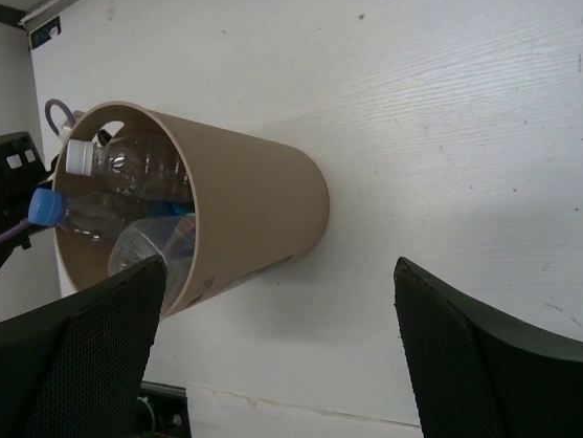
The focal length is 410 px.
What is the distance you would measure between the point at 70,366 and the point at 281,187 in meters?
0.336

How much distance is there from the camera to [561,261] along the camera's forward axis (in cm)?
38.7

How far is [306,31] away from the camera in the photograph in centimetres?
51.4

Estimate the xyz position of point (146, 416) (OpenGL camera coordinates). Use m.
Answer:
(-0.249, -0.338, -0.699)

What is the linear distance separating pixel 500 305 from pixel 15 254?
912 millimetres

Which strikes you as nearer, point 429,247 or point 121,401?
point 121,401

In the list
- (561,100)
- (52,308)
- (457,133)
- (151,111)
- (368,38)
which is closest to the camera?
(52,308)

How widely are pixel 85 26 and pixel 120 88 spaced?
6.17 inches

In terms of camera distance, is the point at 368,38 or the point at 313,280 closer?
the point at 368,38

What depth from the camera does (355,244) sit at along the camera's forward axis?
499 mm

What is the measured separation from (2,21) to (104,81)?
1.174 feet

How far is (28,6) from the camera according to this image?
83.9cm

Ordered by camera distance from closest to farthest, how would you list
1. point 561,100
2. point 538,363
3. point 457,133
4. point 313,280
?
point 538,363 < point 561,100 < point 457,133 < point 313,280

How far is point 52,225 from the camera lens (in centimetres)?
37.2

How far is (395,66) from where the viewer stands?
0.458m

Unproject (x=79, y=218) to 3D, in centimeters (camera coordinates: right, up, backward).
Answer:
(-19.8, 0.1, -38.3)

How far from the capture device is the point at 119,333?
0.112 meters

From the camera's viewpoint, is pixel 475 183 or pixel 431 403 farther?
pixel 475 183

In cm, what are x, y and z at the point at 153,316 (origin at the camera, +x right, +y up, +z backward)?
(-4.6, -3.3, -13.8)

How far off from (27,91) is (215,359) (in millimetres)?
726

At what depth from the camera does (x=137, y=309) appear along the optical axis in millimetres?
124

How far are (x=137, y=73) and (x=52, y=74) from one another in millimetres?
257

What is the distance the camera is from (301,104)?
0.524 meters
